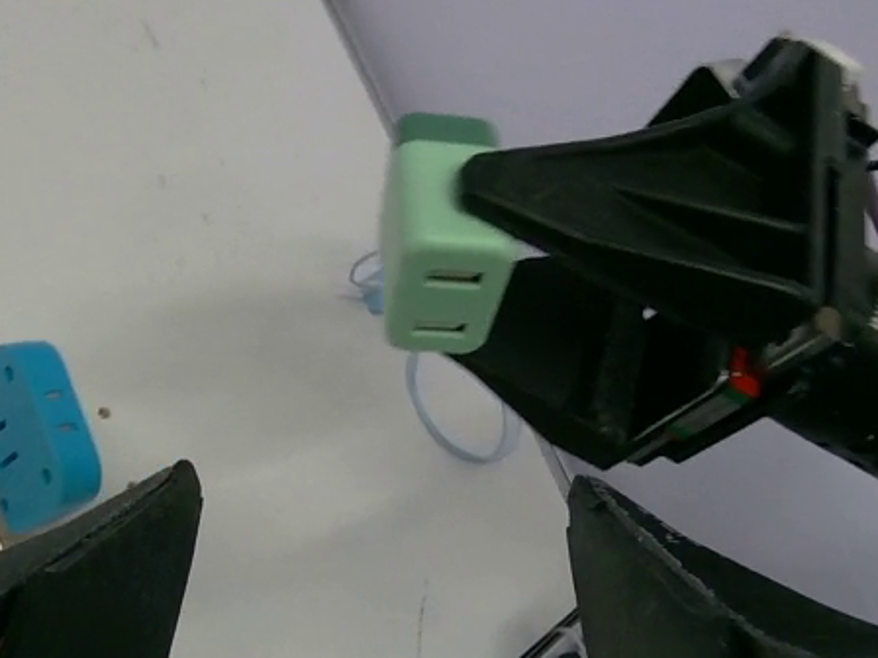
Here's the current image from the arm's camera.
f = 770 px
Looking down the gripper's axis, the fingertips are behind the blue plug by 8.5 cm.
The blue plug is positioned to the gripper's left.
